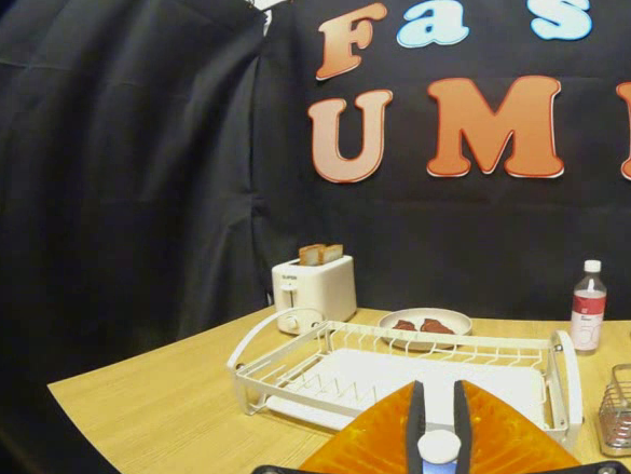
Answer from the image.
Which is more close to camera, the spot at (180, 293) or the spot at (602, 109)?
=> the spot at (602, 109)
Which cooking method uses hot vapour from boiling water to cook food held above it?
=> Steaming
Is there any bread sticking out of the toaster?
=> Yes, slices of bread are sticking out of the top of the toaster.
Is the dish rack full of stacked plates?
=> No, it's empty.
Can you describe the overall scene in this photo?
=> A light wooden table stands in front of black fabric, with kitchen items such as a dish rack, an appliance, a shallow dish and a bottle on it. Large decorative letters are fixed to the dark backdrop. Orange gripper fingers reach in from the bottom of the view.
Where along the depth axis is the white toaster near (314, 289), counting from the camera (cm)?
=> 68.3cm
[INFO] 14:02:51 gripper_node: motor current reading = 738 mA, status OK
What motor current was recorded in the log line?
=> The log line recorded a motor current of 738 mA.
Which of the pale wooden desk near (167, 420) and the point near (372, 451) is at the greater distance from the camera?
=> the pale wooden desk
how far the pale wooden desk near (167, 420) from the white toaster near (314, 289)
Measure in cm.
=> 40.1cm
